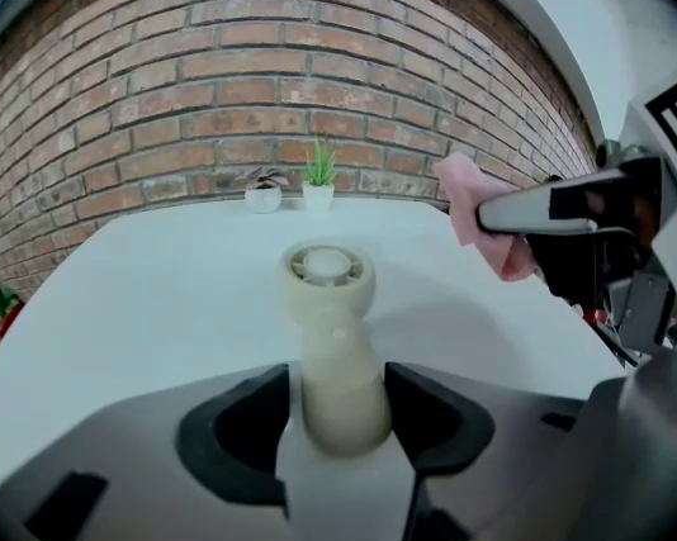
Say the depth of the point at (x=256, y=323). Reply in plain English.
133mm.
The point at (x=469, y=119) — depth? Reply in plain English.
Maybe 378mm.
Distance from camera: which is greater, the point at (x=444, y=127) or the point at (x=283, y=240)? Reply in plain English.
The point at (x=444, y=127) lies farther out.
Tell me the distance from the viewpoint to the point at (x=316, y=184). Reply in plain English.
Close to 306mm.
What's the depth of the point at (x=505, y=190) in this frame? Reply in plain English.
The point at (x=505, y=190) sits about 114mm away.
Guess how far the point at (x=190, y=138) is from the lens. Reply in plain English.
Maybe 267mm.
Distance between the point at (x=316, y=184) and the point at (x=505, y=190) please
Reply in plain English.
My estimate is 268mm.
